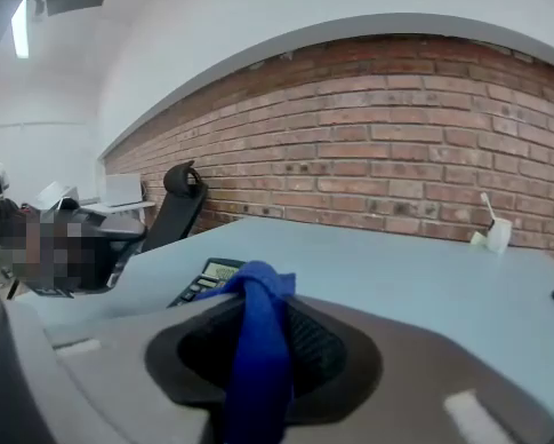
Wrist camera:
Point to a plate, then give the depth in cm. No plate in this image.
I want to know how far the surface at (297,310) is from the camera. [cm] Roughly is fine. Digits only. 9
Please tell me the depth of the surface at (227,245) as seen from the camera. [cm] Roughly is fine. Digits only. 45
